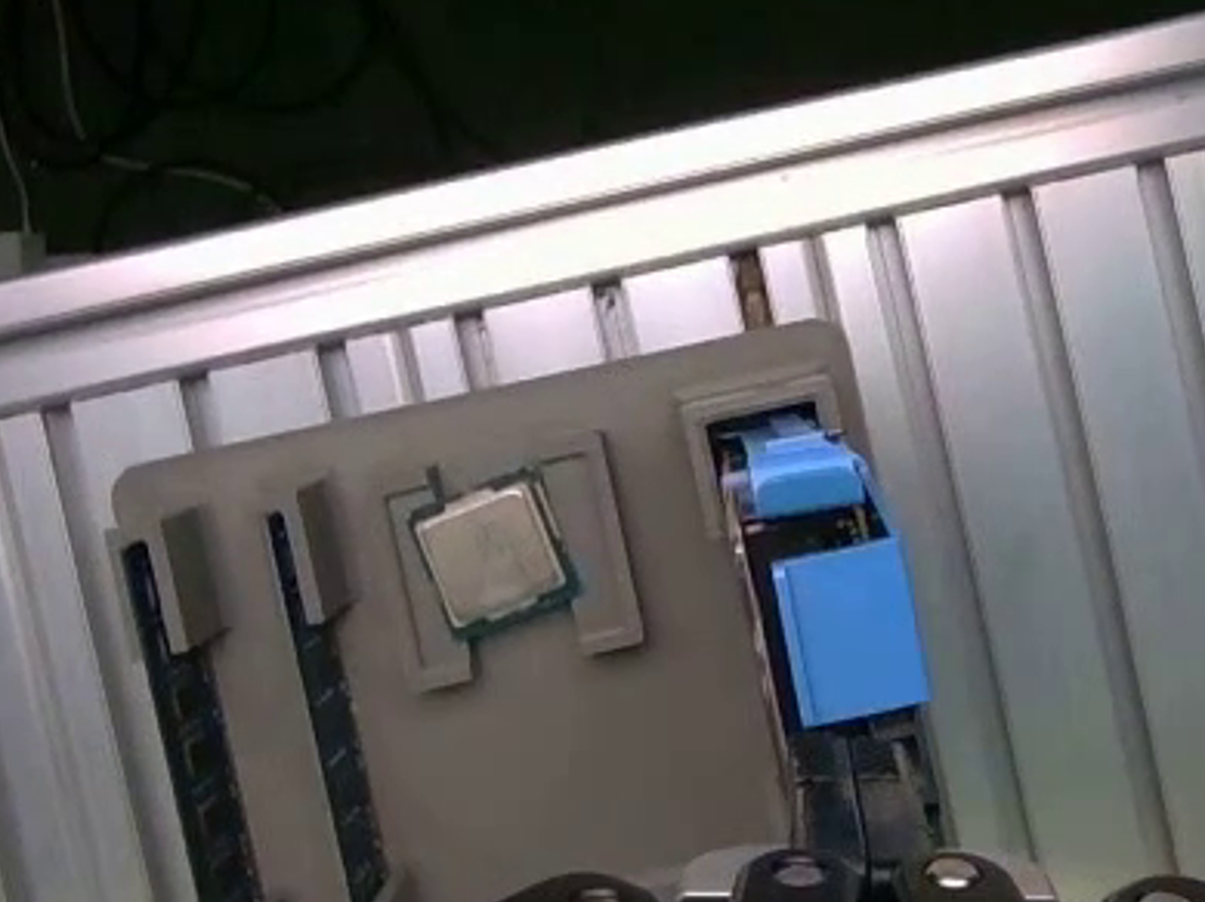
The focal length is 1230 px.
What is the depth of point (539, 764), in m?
0.338
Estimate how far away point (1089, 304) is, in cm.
35.1
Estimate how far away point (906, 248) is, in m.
0.349
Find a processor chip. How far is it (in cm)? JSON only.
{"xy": [495, 560], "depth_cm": 32.5}
